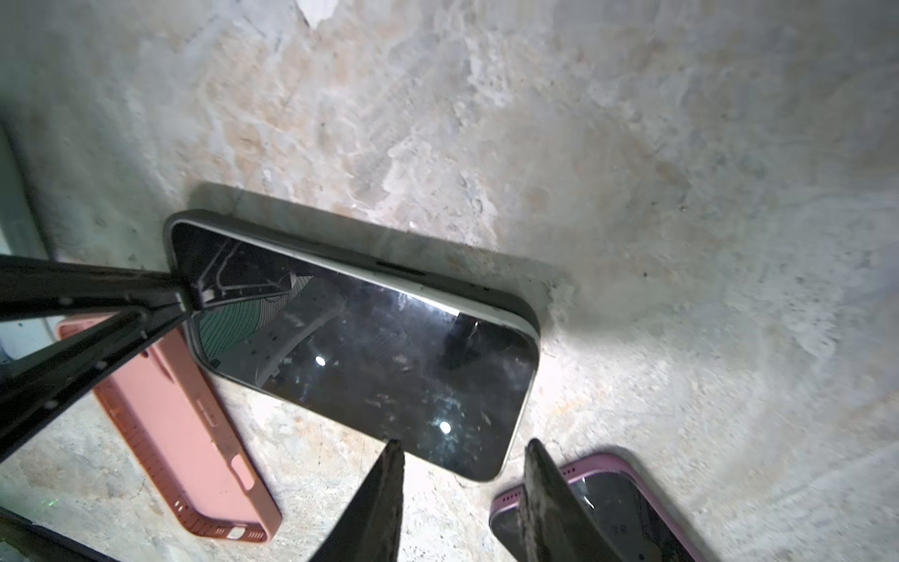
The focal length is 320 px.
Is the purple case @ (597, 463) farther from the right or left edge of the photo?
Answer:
Left
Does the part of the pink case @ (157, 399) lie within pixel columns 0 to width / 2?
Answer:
Yes
